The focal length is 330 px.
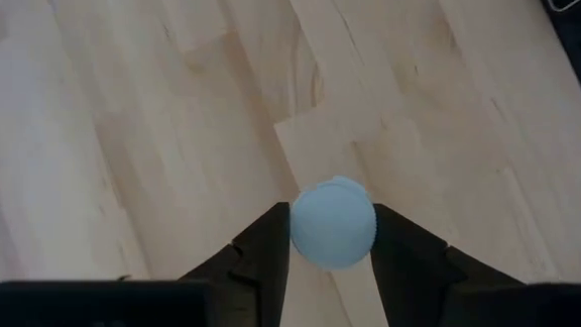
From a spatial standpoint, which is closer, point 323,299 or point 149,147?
point 323,299

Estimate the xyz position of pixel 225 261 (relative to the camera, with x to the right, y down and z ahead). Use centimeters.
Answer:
(-1.3, 2.0, 6.7)

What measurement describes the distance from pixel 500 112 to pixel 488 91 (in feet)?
0.055

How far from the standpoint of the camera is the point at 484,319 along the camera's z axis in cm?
4.7

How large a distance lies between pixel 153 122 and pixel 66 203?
10.6cm

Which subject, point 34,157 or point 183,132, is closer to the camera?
point 183,132

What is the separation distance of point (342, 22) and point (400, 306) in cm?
21.3

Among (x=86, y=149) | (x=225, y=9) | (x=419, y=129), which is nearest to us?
(x=419, y=129)

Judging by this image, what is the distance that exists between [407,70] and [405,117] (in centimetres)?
3.4

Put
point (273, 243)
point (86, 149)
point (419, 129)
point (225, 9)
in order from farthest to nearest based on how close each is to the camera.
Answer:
point (86, 149) > point (225, 9) > point (419, 129) > point (273, 243)

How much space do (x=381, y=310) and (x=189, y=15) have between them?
27.0 centimetres

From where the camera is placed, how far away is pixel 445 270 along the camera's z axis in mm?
62

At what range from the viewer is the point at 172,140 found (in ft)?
0.866

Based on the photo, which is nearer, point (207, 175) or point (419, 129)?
point (419, 129)

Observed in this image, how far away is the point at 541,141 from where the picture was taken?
215mm

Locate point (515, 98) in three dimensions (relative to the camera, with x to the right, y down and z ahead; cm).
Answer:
(15.6, -4.5, 21.8)

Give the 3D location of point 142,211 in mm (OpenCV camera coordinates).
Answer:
(-120, 39, 269)

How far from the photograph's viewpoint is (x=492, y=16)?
0.220 metres

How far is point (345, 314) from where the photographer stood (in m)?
0.239

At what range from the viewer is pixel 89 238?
10.94 inches

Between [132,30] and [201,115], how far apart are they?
93 mm

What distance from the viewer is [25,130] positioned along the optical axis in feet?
0.950

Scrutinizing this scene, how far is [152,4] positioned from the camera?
0.876 ft
